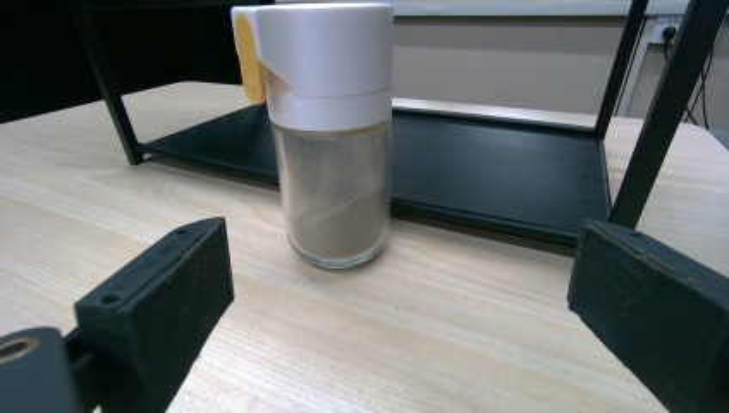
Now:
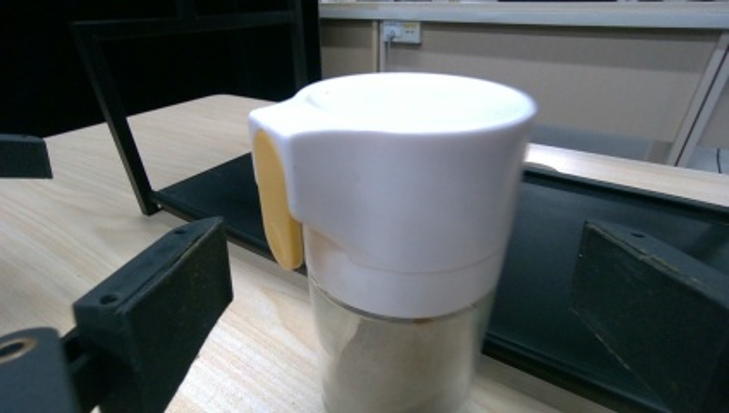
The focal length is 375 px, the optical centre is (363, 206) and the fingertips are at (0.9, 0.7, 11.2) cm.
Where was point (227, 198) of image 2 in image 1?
[204, 146]
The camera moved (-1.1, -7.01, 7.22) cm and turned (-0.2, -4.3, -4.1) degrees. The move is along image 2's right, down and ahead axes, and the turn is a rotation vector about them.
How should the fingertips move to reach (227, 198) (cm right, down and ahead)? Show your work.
In image 1: (204, 146)
Lens distortion: small
With the camera's turn undone = (204, 146) rotated by (0.2, 4.3, 4.1) degrees = (241, 136)
Disparity in y = 136 - 198 = -62 px
Pixels from centre = 136 - 206 = -70 px
Depth = (focal length × move down - pixels from centre × move ahead) / disparity = (375 × (-7.01) - (-70) × 7.22) / (-62) = (-2628.75 - (-505.4)) / (-62) = -2123.35 / (-62) = 34.2 cm
Right of the camera = (x - centre x) × depth / focal length = (227 - 363) × 34.2 / 375 = -12.4 cm
Down from the camera = (y - centre y) × depth / focal length = (198 - 206) × 34.2 / 375 = -0.7 cm
Offset = (right, down, depth) - fingertips = (-12.4, -0.7, 34.2) - (0.9, 0.7, 11.2) = (-13.3, -1.4, 23.0) cm
Between the fingers? no
